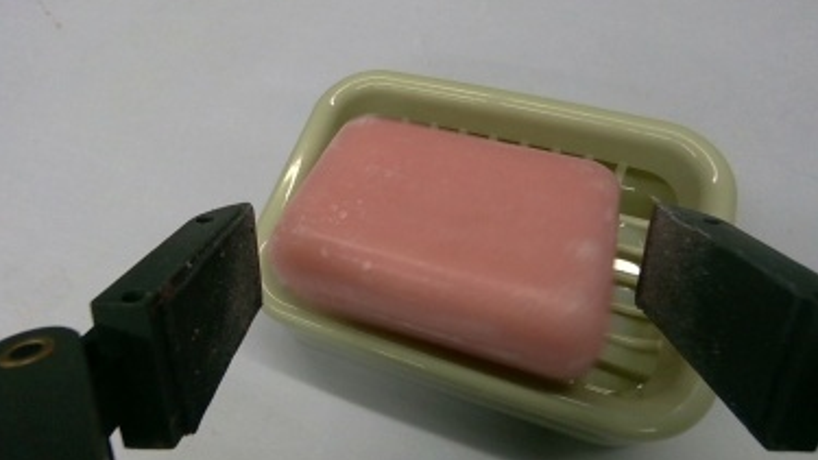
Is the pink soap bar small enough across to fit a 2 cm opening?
no

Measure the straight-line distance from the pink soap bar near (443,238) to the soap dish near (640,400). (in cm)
5.6

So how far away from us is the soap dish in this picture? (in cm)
10.5

